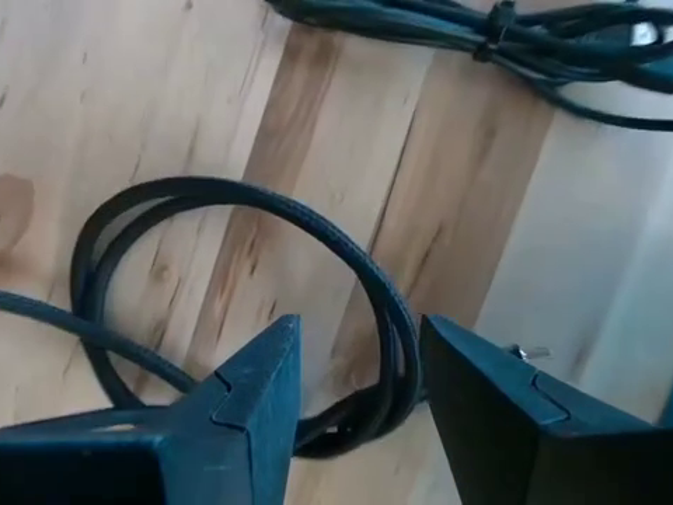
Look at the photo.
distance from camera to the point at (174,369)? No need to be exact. Approx. 6 inches.
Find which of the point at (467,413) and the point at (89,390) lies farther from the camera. The point at (89,390).
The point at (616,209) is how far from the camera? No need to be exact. Approx. 6 inches.
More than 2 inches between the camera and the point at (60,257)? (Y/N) Y.
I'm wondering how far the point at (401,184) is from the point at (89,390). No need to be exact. Approx. 5 inches.
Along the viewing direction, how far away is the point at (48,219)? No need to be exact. Approx. 5 inches.
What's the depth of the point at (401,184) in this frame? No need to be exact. Approx. 6 inches.
